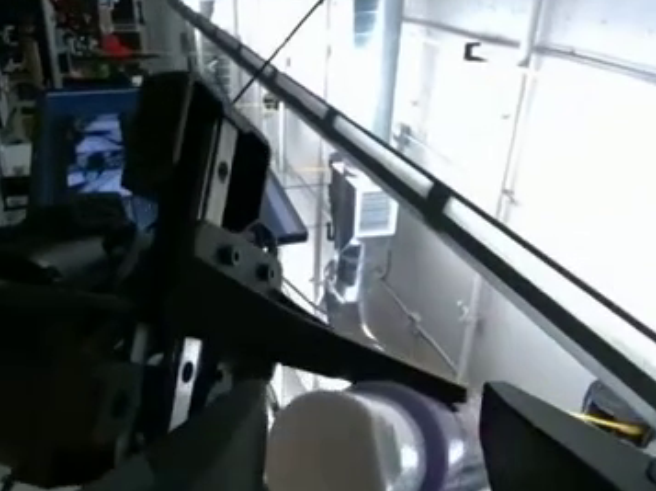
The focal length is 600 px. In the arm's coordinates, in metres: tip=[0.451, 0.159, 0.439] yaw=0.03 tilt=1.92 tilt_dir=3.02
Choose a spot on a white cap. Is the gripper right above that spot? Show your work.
White cap: at (346, 464)
Spot straight below the gripper: (378, 405)
Error right in the image ≈ 0.000 m
Error up in the image ≈ 0.012 m (measured in the arm's xy plane; from this camera angle, the point appears below the landing spot)
Image right, in the arm's axes = (cos(yaw), sin(yaw)) = (cos(0.03), sin(0.03)) = (1.000, 0.030)
Image up, in the arm's axes = (-sin(yaw), cos(yaw)) = (-0.030, 1.000)
Move = error right * image right + error up * image up = 0.000 * (1.000, 0.030) + 0.012 * (-0.030, 1.000) = (0.000, 0.012) m
New position = tip + move = (0.451, 0.159) + (0.000, 0.012) = (0.451, 0.171) m
Length of the move = sqrt(0.000^2 + 0.012^2) = 0.012 m
Lined up (within 0.02 m)? 0.012 < 0.02, so yes
